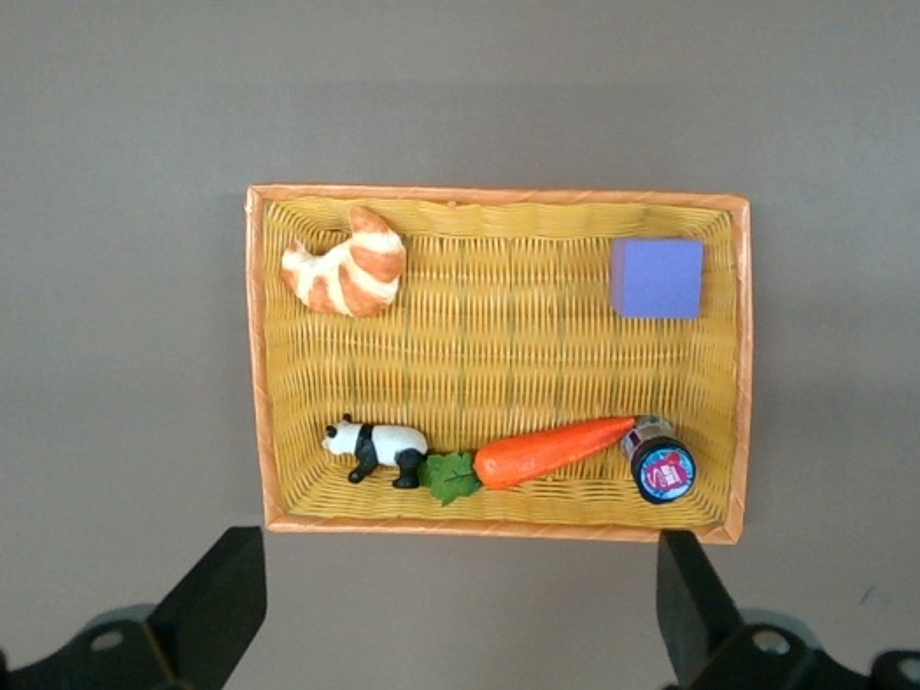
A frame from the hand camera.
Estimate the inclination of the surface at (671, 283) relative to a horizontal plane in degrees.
around 1°
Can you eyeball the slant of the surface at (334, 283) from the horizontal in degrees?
around 10°
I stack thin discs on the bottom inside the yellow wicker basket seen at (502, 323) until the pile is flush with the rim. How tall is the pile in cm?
around 6.3 centimetres
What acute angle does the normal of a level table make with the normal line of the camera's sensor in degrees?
around 10°
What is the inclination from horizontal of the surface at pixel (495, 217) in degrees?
around 63°
